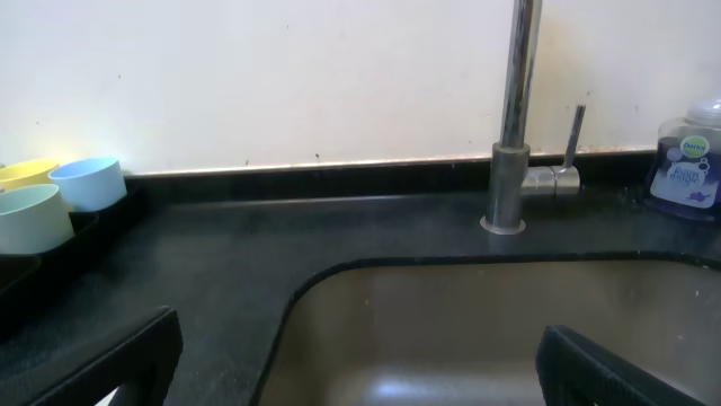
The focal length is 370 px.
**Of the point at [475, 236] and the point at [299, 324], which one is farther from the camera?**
point at [475, 236]

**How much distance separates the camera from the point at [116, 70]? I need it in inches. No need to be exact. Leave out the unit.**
18

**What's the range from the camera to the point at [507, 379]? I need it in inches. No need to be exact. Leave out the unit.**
17

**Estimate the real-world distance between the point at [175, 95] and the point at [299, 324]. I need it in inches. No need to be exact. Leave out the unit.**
13

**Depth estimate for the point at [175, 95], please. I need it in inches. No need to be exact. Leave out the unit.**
19

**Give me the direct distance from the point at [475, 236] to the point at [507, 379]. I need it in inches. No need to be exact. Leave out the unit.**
7

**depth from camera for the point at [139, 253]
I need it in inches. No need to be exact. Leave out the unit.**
17

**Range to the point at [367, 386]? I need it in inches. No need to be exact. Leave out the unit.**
16

